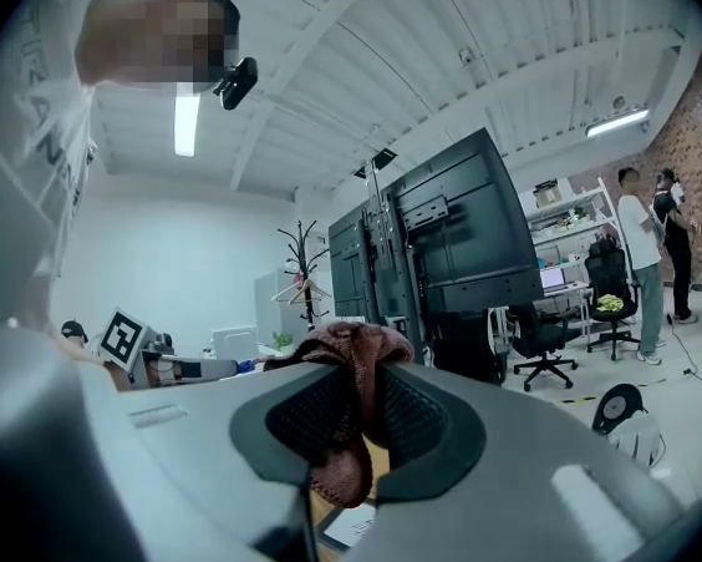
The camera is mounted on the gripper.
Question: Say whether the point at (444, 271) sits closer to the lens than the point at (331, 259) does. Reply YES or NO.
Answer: YES

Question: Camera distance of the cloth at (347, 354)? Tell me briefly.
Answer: 10.2 centimeters or so.

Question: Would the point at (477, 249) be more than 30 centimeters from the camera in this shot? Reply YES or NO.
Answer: YES

